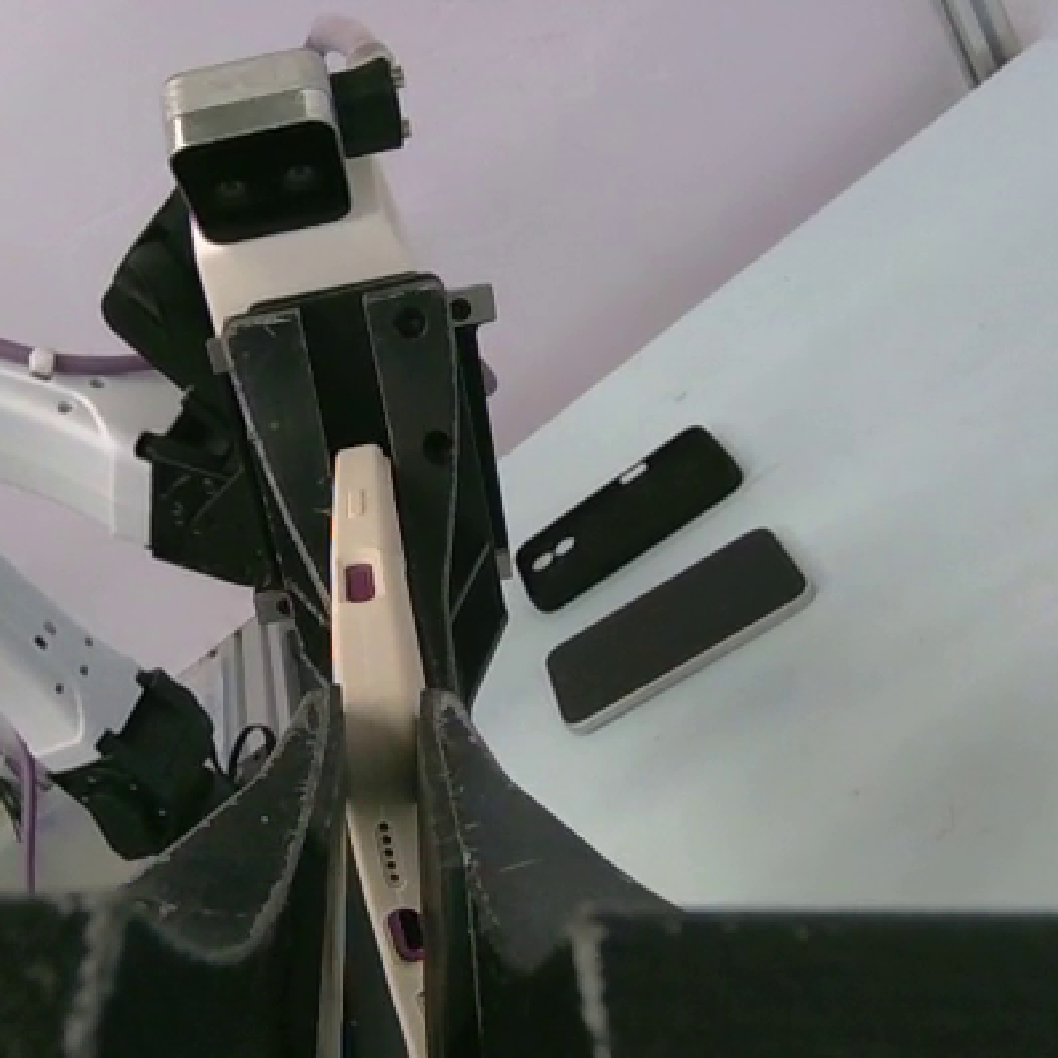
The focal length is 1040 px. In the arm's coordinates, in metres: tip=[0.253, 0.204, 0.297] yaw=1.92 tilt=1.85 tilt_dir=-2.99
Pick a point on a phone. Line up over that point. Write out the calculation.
Phone: pixel (745, 588)
Where the gripper would land: below the picture
Error right in the picture ~ 0.038 m
Error up in the picture ~ 0.349 m
Picture right, in the arm's axes = (cos(yaw), sin(yaw)) = (cos(1.92), sin(1.92)) = (-0.342, 0.940)
Picture up, in the arm's axes = (-sin(yaw), cos(yaw)) = (-0.940, -0.342)
Move = error right * picture right + error up * picture up = 0.038 * (-0.342, 0.940) + 0.349 * (-0.940, -0.342) = (-0.341, -0.084) m
New position = tip + move = (0.253, 0.204) + (-0.341, -0.084) = (-0.088, 0.120) m
Distance to move = sqrt((-0.341)**2 + (-0.084)**2) = 0.351 m
Lined up before the move (within 0.02 m)? 0.351 >= 0.02, so no
